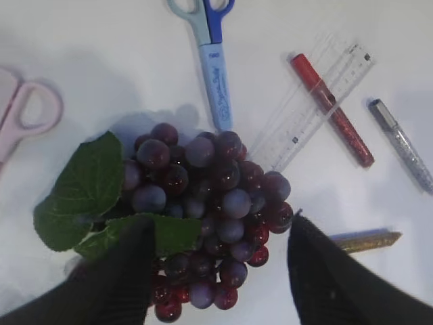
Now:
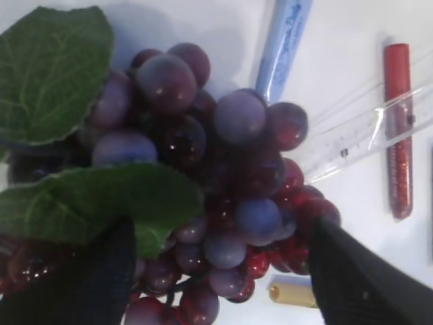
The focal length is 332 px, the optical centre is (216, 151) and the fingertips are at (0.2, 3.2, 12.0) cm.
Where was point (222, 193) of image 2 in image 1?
[211, 196]
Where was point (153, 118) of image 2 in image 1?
[155, 172]
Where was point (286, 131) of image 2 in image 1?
[228, 147]
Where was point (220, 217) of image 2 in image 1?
[218, 211]
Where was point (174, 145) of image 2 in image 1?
[170, 182]
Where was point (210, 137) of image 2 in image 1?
[189, 169]
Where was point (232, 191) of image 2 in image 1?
[217, 192]
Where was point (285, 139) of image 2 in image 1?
[229, 152]
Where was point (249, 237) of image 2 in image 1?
[234, 214]
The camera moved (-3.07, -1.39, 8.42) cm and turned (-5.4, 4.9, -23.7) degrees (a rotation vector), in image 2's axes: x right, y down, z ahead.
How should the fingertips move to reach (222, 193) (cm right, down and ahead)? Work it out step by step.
In image 1: (211, 196)
Lens distortion: small
Without the rotation = (211, 196) rotated by (5.4, -4.9, 23.7) degrees = (172, 154)
Disparity in x = 172 - 222 = -50 px
Pixels from centre = 172 - 216 = -44 px
Depth = (focal length * move right - pixels from centre * move ahead) / disparity = (332 * (-3.07) - (-44) * 8.42) / (-50) = (-1019.24 - (-370.48)) / (-50) = -648.76 / (-50) = 13.0 cm
Right of the camera = (x - centre x) * depth / focal length = (222 - 216) * 13.0 / 332 = 0.2 cm
Down from the camera = (y - centre y) * depth / focal length = (193 - 151) * 13.0 / 332 = 1.6 cm
From the fingertips = (right, down, depth) - fingertips = (0.2, 1.6, 13.0) - (0.2, 3.2, 12.0) = (0.0, -1.6, 1.0) cm
Between the fingers? maybe
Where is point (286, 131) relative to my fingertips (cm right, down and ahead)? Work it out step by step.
In image 1: (228, 147)
Lens distortion: small
Without the rotation = (228, 147) rotated by (5.4, -4.9, 23.7) degrees = (207, 116)
Disparity in x = 207 - 286 = -79 px
Pixels from centre = 207 - 216 = -9 px
Depth = (focal length * move right - pixels from centre * move ahead) / disparity = (332 * (-3.07) - (-9) * 8.42) / (-79) = (-1019.24 - (-75.78)) / (-79) = -943.46 / (-79) = 11.9 cm
Right of the camera = (x - centre x) * depth / focal length = (286 - 216) * 11.9 / 332 = 2.5 cm
Down from the camera = (y - centre y) * depth / focal length = (131 - 151) * 11.9 / 332 = -0.7 cm
From the fingertips = (right, down, depth) - fingertips = (2.5, -0.7, 11.9) - (0.2, 3.2, 12.0) = (2.3, -3.9, -0.1) cm
Between the fingers? no
